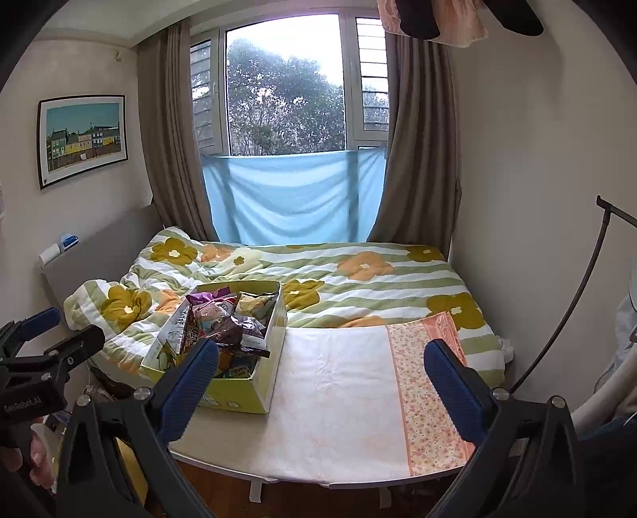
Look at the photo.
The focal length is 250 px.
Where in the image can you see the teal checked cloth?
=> Not in this picture.
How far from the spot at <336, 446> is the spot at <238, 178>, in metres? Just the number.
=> 1.75
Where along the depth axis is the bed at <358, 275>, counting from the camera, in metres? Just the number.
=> 1.23
